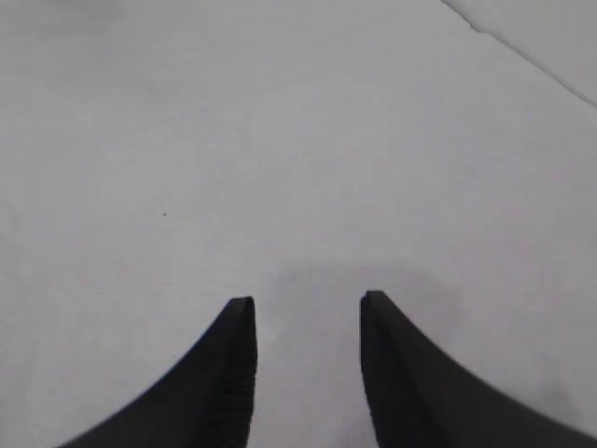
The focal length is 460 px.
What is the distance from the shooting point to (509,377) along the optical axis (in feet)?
0.663

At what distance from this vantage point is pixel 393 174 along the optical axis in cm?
28.5

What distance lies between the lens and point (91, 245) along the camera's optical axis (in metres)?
0.241

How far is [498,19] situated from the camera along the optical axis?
0.397m

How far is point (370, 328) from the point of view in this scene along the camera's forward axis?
0.349 feet

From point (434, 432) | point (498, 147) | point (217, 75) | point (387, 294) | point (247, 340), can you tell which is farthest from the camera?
point (217, 75)

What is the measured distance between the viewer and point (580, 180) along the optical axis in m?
0.288

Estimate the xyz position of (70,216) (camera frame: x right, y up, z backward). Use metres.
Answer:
(-0.129, -0.007, -0.253)

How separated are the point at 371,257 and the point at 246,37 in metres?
0.238

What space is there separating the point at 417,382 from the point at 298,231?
6.81 inches

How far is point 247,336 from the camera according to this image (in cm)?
10.2

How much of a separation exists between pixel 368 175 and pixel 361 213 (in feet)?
0.106

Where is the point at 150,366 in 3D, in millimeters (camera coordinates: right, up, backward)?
(-67, -70, -200)

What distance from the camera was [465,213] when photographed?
26.6 centimetres

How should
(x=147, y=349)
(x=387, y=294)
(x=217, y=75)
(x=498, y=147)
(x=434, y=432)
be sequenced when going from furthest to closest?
(x=217, y=75) → (x=498, y=147) → (x=387, y=294) → (x=147, y=349) → (x=434, y=432)

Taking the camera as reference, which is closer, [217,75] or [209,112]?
[209,112]

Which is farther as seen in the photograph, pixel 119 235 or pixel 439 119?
pixel 439 119

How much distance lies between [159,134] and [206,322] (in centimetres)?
14.2

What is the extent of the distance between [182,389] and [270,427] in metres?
0.116

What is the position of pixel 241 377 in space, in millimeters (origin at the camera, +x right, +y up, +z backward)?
(-12, -32, -86)

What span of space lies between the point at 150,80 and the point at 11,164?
0.112 m

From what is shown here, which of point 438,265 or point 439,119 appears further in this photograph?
point 439,119

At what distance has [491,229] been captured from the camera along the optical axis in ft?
0.848
